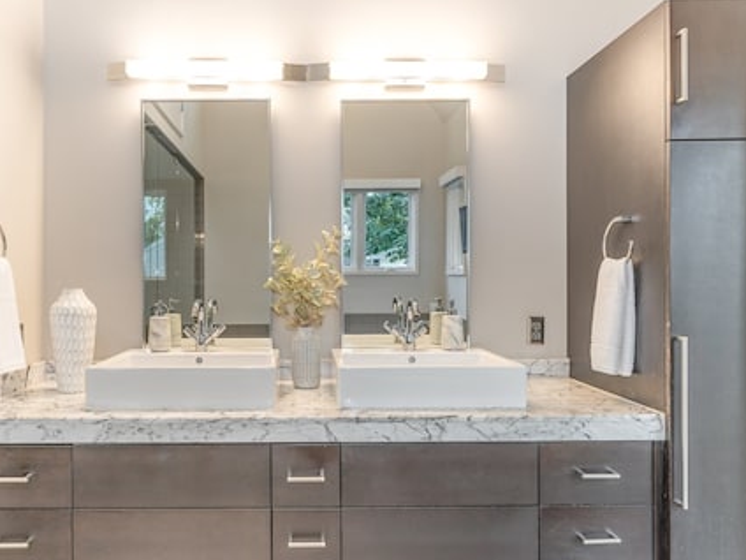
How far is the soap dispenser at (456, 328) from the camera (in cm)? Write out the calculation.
Edge pixels: (451, 301), (451, 350)
Actual size ~ 18.7 cm
Apparent size = 350 - 301 = 49 px
Focal length ~ 660 px
Distance from the camera = focal length * actual size / apparent size = 660 * 18.7 / 49 = 251.9 cm
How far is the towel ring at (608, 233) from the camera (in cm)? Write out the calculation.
Edge pixels: (637, 215), (602, 258)
Actual size ~ 17.5 cm
Apparent size = sqrt((637 - 602)**2 + (258 - 215)**2) = 55 px
Distance from the camera = focal length * actual size / apparent size = 660 * 17.5 / 55 = 210.0 cm
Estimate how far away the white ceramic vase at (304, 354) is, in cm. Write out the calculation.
Edge pixels: (306, 326), (306, 389)
Actual size ~ 22.4 cm
Apparent size = 389 - 326 = 63 px
Distance from the camera = focal length * actual size / apparent size = 660 * 22.4 / 63 = 234.7 cm
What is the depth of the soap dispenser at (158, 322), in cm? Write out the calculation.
Edge pixels: (160, 299), (159, 351)
Actual size ~ 19.9 cm
Apparent size = sqrt((160 - 159)**2 + (351 - 299)**2) = 52 px
Distance from the camera = focal length * actual size / apparent size = 660 * 19.9 / 52 = 252.6 cm
